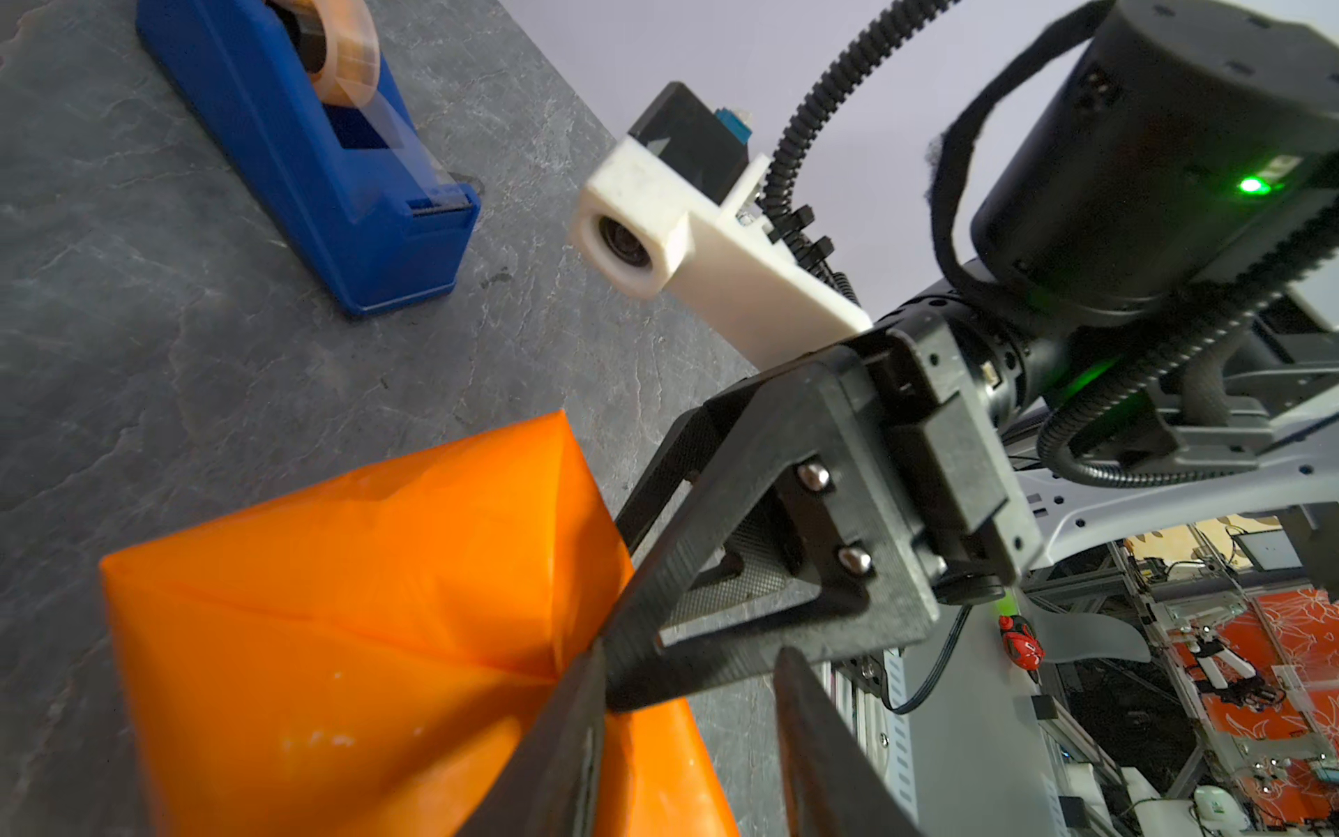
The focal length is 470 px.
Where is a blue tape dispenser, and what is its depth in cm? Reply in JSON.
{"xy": [311, 166], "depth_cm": 19.7}
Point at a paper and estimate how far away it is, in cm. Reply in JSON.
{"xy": [363, 616], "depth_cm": 8.6}
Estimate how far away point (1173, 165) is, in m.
0.103
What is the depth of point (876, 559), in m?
0.107
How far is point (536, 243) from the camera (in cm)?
34.0
